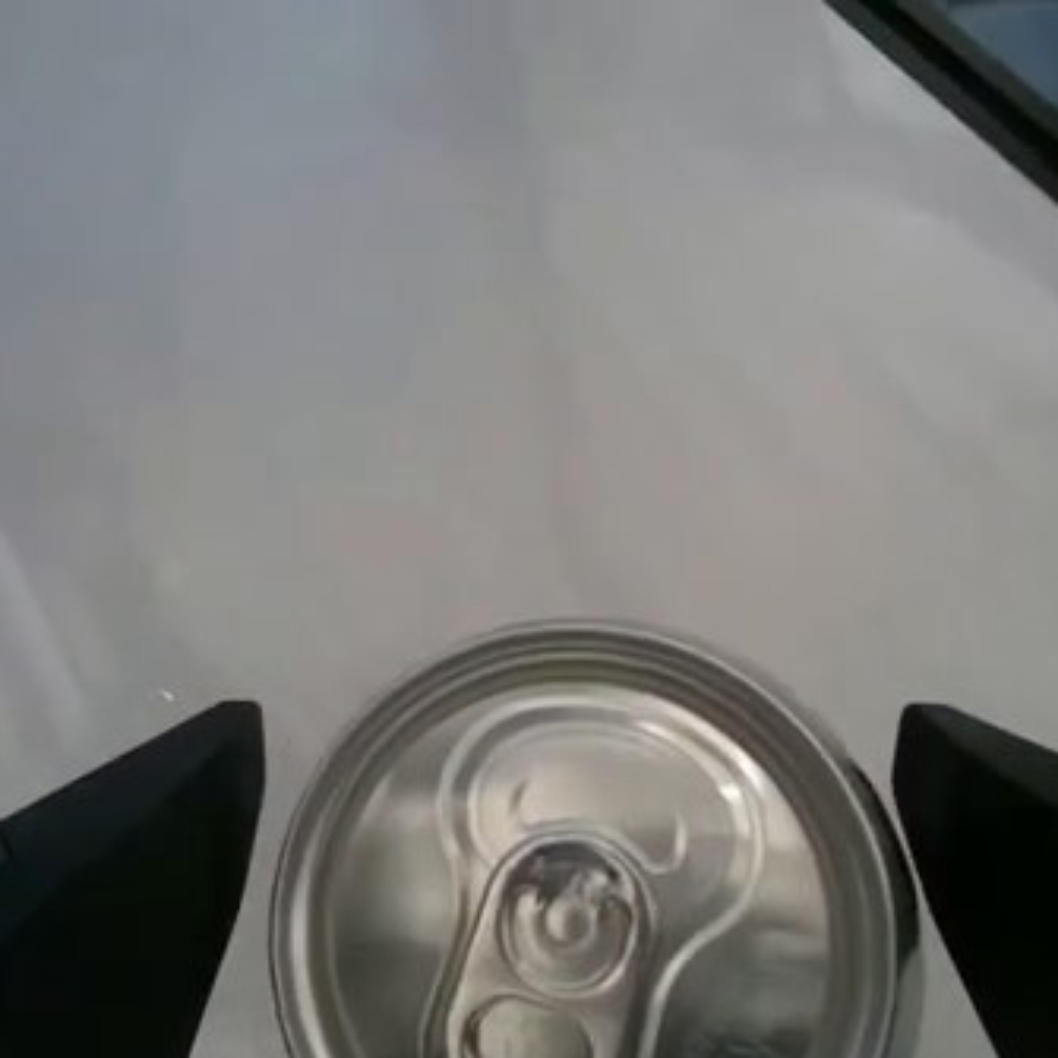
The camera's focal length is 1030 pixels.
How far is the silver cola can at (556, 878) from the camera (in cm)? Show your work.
Real span ≈ 5.6 cm
Edges: (279, 876), (908, 882)
Apparent span = √((908 − 279)² + (882 − 876)²) = 629 px
Distance = focal length × real span ÷ apparent span = 1030 × 5.6 ÷ 629 = 9.2 cm
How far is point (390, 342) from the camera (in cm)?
26.0
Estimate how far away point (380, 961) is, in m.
0.09
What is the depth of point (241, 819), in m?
0.10
